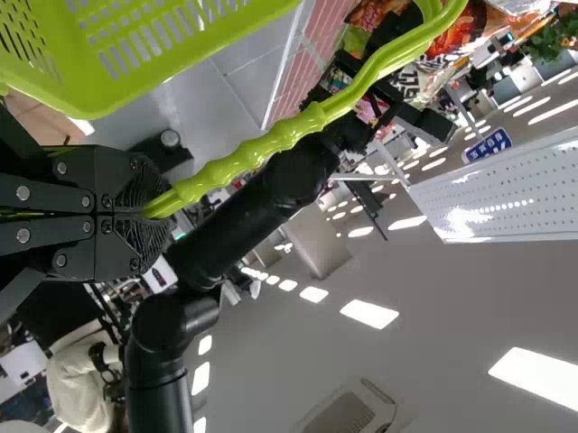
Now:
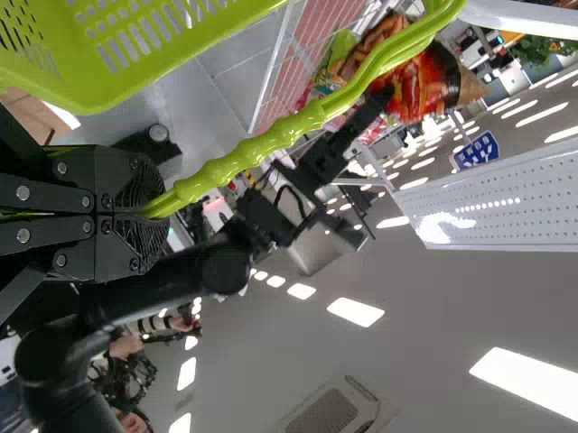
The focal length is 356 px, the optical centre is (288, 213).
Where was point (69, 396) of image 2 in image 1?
moved
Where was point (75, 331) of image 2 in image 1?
moved
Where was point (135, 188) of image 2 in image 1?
on the gripper
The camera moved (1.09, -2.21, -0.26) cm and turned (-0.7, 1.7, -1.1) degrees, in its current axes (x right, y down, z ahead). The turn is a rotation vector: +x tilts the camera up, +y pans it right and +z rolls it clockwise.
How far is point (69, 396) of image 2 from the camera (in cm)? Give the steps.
In image 1: it moved, so can't triangulate
Depth by eye ≈ 46.5 cm
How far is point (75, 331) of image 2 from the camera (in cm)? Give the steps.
In image 1: it moved, so can't triangulate
Depth by eye ≈ 47.2 cm
